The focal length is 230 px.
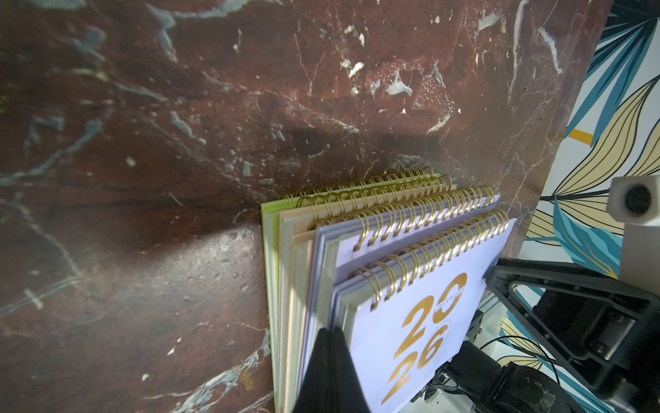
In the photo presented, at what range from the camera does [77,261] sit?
90 millimetres

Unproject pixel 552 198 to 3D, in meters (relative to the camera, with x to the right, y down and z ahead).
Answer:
(0.479, -0.015, 0.495)

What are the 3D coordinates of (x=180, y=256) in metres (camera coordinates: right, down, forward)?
(-0.071, 0.023, 0.110)

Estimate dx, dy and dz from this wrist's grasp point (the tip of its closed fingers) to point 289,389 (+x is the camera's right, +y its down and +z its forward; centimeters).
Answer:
(-2.5, 5.5, 4.7)

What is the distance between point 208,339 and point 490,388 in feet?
1.258

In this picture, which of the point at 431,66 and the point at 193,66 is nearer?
the point at 193,66

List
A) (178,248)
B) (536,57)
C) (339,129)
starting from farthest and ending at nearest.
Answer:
1. (536,57)
2. (339,129)
3. (178,248)

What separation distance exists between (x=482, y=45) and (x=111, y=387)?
0.325 meters

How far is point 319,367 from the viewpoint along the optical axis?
2.82 inches

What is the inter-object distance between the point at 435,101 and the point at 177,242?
0.196 meters

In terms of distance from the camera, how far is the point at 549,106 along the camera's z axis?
1.089ft

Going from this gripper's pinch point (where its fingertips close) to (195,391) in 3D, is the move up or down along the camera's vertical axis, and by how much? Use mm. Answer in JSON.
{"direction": "down", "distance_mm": 54}

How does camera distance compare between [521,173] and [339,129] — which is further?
[521,173]

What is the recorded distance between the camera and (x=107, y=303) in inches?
3.91

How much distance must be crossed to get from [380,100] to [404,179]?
0.056m

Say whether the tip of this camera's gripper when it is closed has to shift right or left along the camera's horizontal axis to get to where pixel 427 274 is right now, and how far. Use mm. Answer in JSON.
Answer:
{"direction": "right", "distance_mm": 48}

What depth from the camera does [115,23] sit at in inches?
3.03

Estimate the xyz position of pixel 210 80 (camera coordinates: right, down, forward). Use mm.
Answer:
(-50, -49, 96)

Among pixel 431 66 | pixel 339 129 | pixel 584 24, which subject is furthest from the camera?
pixel 584 24

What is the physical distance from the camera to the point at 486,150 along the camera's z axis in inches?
10.20

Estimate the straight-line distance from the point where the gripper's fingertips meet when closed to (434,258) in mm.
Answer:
60

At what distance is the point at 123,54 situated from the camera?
80mm

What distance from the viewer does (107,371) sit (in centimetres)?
10.7

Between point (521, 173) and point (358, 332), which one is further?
point (521, 173)

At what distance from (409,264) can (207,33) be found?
0.123 metres

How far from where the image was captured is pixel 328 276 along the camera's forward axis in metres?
0.091

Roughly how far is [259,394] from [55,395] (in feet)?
0.364
